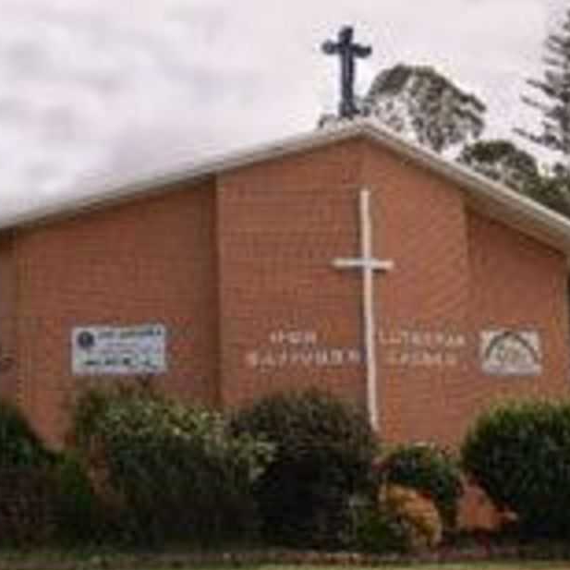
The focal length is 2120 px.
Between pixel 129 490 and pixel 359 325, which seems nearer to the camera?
pixel 129 490

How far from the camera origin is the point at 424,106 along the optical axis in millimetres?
61161

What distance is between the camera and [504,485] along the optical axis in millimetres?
27852

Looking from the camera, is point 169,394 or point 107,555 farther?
point 169,394

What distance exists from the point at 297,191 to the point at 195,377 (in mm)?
3089

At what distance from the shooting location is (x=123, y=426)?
25871 mm

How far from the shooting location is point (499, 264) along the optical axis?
3362 cm

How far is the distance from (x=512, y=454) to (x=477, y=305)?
566 centimetres

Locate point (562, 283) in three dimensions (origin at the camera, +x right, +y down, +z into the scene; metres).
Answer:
(4.47, -0.03, 34.32)

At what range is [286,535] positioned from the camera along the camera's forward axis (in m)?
26.7

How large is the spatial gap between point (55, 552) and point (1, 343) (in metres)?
6.21

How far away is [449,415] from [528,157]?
29046 millimetres

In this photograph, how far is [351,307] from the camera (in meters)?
30.7

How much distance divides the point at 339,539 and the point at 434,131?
35.5m

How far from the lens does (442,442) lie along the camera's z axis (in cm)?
3113

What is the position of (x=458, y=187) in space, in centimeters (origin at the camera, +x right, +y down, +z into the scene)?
(264, -147, 3230)

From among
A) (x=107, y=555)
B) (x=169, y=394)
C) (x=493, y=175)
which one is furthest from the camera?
(x=493, y=175)

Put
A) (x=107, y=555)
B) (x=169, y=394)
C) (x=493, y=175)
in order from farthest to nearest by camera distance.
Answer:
(x=493, y=175) > (x=169, y=394) > (x=107, y=555)

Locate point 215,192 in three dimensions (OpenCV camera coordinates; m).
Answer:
(-1.00, -1.33, 30.53)

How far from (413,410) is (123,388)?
17.4 feet

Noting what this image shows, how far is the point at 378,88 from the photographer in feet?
202

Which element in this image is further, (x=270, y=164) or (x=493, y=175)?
(x=493, y=175)

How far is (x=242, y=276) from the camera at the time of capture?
30.3m
